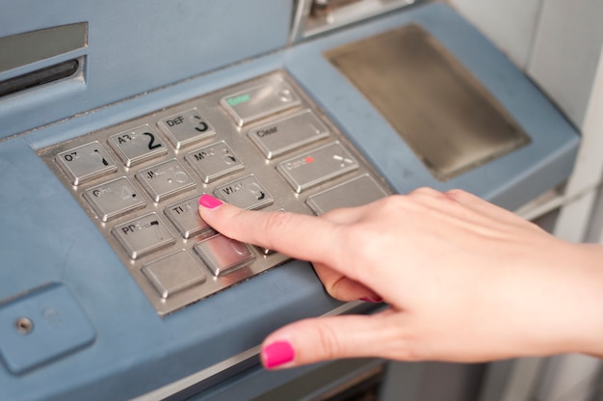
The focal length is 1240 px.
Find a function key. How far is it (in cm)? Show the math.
Pixel: (288, 134)
Opposite edges: (254, 143), (324, 124)
Span in pixels = sqrt((324 - 254)^2 + (143 - 124)^2) = 73 px
True span: about 2.9 cm
Depth = focal length * true span / span in pixels = 1240 * 2.9 / 73 = 49.3 cm
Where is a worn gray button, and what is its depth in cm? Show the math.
Pixel: (317, 166)
Opposite edges: (282, 175), (352, 156)
Span in pixels = sqrt((352 - 282)^2 + (175 - 156)^2) = 73 px
True span: about 2.9 cm
Depth = focal length * true span / span in pixels = 1240 * 2.9 / 73 = 49.3 cm
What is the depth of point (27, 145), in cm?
46.8
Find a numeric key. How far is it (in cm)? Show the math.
Pixel: (137, 145)
Opposite edges: (111, 146), (165, 145)
Span in pixels = sqrt((165 - 111)^2 + (146 - 145)^2) = 54 px
True span: about 2.1 cm
Depth = focal length * true span / span in pixels = 1240 * 2.1 / 54 = 48.2 cm
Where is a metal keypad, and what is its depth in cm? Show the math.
Pixel: (218, 164)
Opposite edges: (88, 213), (351, 147)
Span in pixels = sqrt((351 - 88)^2 + (213 - 147)^2) = 271 px
True span: about 10.5 cm
Depth = focal length * true span / span in pixels = 1240 * 10.5 / 271 = 48.0 cm
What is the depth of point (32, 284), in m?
0.43
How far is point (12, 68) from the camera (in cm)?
45.4
